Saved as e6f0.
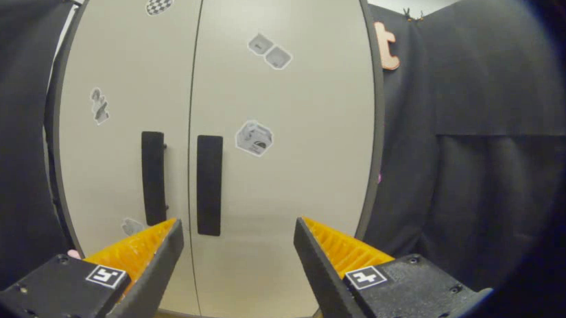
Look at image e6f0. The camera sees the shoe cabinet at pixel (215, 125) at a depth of 10.4 inches.
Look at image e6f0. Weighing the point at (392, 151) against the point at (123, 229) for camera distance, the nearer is the point at (123, 229).
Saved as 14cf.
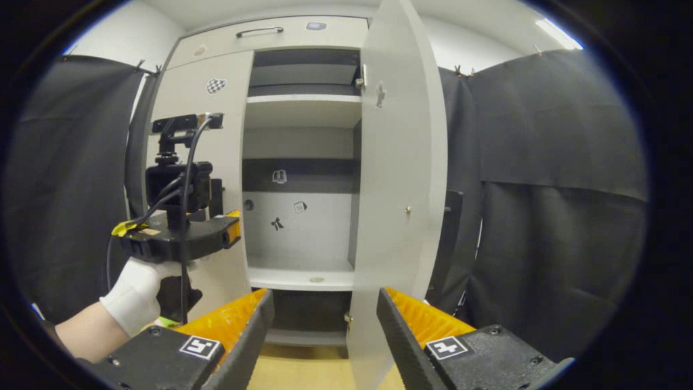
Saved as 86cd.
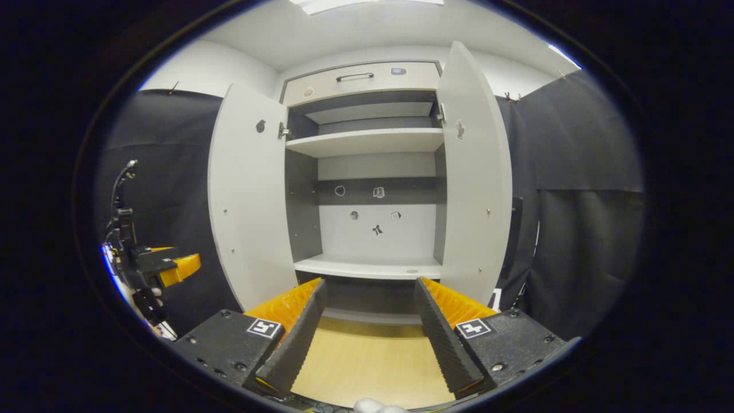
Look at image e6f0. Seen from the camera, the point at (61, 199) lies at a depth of 9.3 inches.
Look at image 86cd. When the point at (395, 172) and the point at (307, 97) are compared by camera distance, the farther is the point at (395, 172).
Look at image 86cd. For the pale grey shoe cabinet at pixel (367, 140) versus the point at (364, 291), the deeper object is the point at (364, 291).
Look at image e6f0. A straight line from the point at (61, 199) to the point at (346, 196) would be 19.1 inches long.
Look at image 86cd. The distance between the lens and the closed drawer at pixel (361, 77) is 16.0 inches.
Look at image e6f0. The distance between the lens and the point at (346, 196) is 12.1 inches.
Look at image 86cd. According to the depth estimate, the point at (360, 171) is 29.8 inches from the camera.
